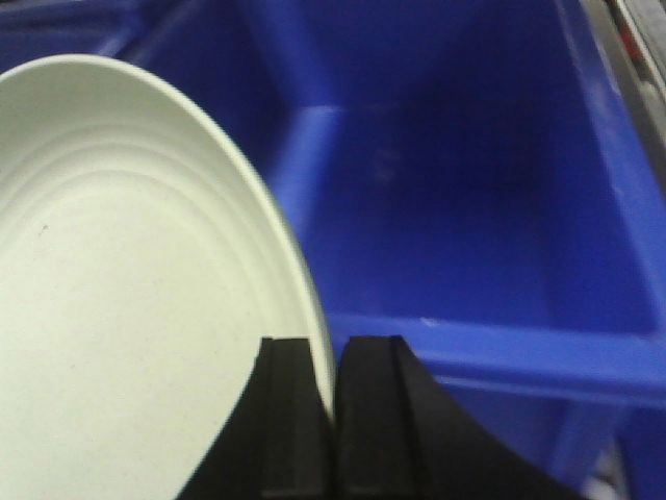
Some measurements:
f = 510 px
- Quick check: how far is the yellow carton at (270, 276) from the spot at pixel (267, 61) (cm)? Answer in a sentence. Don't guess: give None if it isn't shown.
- None
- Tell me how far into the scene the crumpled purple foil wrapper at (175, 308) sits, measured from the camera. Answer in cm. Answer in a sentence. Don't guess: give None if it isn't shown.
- None
